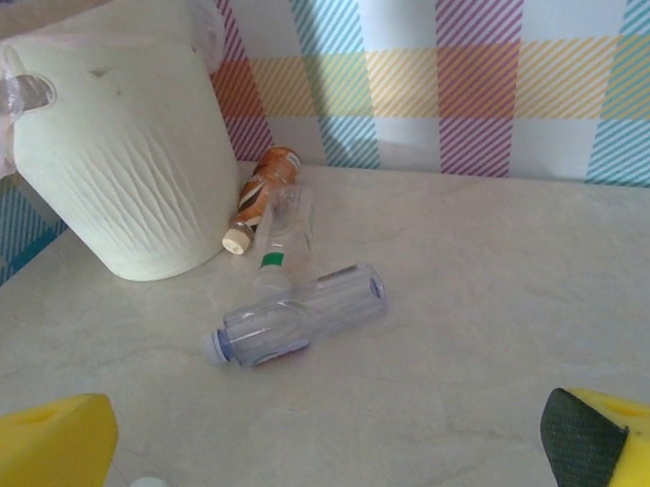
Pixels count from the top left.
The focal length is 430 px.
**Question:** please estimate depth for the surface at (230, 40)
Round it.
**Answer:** 60 cm from the camera.

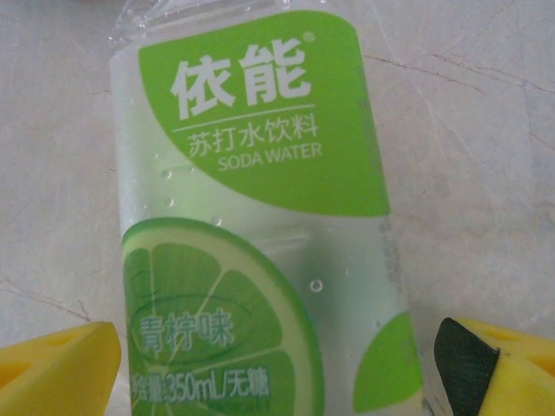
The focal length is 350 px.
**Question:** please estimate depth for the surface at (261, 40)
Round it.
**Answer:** 6 cm from the camera.

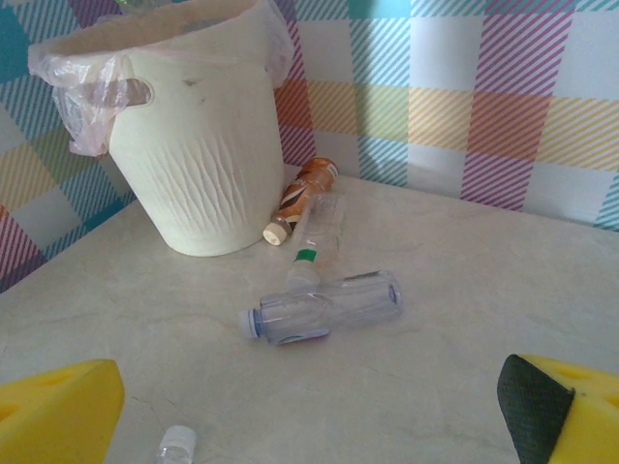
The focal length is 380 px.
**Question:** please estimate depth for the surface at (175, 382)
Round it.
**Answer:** 42 cm from the camera.

